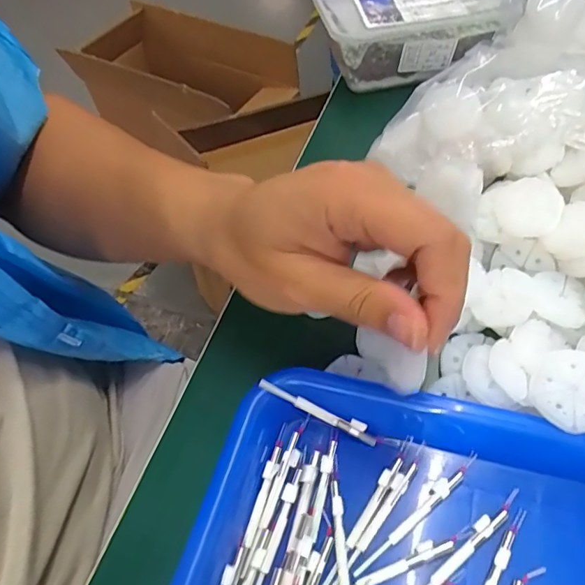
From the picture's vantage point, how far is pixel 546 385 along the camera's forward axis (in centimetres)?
23.7

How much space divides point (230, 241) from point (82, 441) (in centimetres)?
20.2

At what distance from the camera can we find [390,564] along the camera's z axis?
0.762 ft

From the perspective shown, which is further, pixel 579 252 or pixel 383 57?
pixel 383 57

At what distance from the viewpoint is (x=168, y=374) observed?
480 mm

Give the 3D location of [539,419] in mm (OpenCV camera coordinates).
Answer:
(121, 62, 239)

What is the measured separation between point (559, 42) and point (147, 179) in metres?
0.290

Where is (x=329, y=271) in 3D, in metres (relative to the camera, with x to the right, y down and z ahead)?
(0.017, -0.009, 0.222)

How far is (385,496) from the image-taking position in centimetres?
24.8

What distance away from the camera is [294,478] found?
25.6 centimetres

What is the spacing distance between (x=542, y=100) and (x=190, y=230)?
224mm

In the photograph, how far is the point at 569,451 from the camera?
23.6 cm

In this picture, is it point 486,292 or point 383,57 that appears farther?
point 383,57

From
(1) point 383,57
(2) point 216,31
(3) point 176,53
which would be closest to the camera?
(1) point 383,57

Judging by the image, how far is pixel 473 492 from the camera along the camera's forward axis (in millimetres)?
246

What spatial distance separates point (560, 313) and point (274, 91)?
105.9cm

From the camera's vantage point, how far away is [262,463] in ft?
0.869

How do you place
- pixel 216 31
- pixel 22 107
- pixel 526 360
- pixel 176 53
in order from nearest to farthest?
pixel 526 360
pixel 22 107
pixel 216 31
pixel 176 53

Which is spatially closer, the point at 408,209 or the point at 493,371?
the point at 408,209

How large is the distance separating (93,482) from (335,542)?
0.194m

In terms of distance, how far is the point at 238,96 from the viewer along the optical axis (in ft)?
4.227

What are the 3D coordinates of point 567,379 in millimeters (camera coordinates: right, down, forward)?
(133, 42, 235)

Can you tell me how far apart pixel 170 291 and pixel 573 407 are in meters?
1.063
